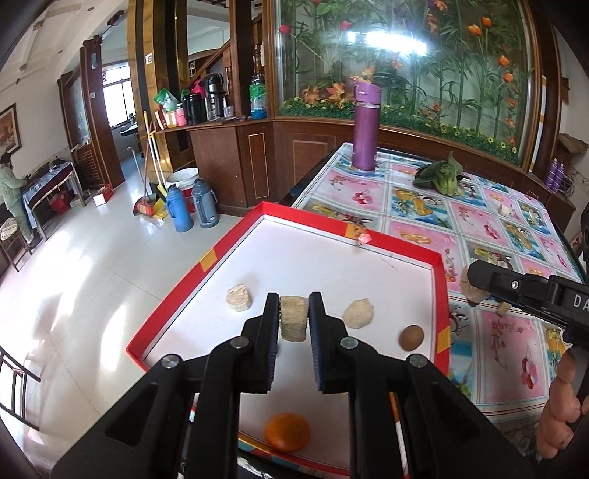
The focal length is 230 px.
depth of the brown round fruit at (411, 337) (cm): 17.4
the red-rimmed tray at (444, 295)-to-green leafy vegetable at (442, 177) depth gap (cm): 21.0
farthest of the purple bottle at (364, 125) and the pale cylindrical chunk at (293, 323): purple bottle
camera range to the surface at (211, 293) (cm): 23.0
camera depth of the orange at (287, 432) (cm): 11.1
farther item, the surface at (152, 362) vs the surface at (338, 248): surface at (338, 248)
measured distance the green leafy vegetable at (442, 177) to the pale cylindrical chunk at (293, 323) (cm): 49.3
